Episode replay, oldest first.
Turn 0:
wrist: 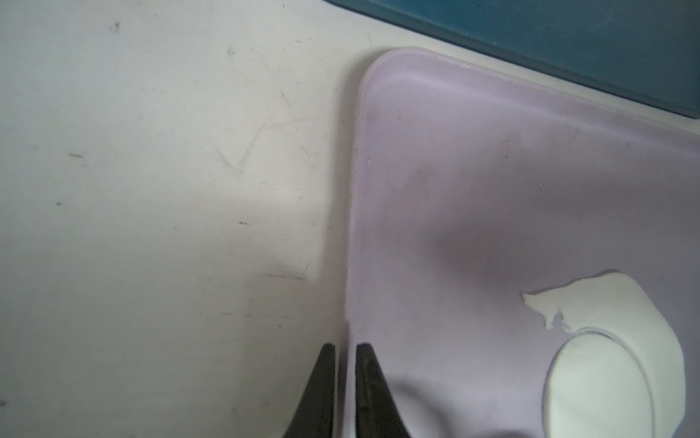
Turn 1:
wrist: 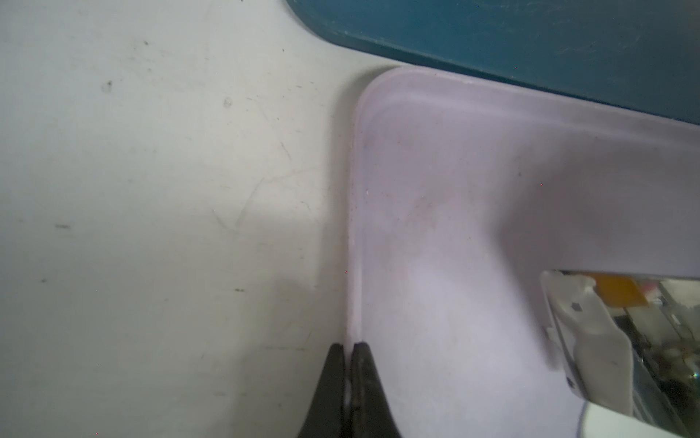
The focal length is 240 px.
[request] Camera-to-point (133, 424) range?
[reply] approximately 0.082 m
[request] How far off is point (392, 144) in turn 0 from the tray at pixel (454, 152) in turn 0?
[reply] approximately 0.035 m
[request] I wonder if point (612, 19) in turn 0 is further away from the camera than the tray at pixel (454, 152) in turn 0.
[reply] yep
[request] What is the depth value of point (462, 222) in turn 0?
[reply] approximately 0.125 m
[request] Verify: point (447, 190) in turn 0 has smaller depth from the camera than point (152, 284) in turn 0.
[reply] nope
